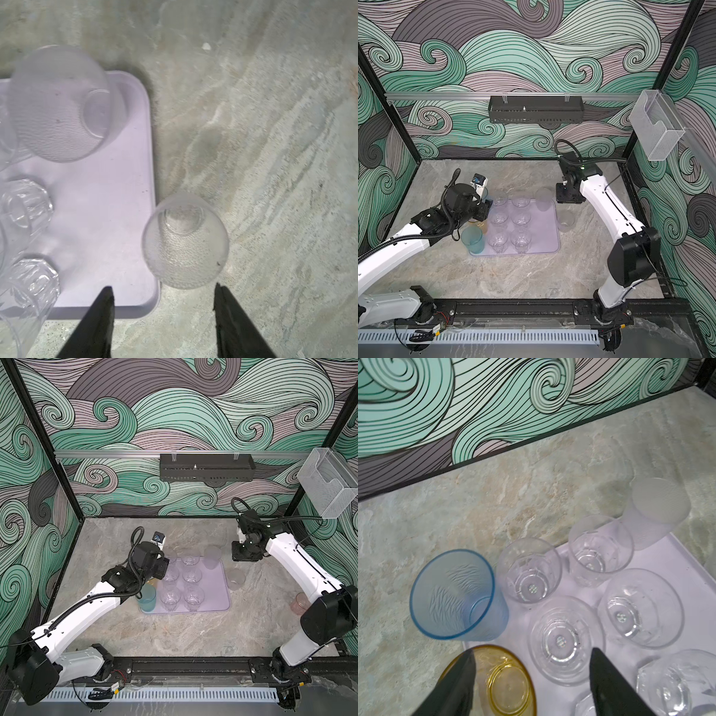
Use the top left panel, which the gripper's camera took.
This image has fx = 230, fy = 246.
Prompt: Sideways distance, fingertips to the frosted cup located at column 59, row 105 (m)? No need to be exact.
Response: 0.07 m to the left

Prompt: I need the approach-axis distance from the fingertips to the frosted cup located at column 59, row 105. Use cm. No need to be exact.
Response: 11 cm

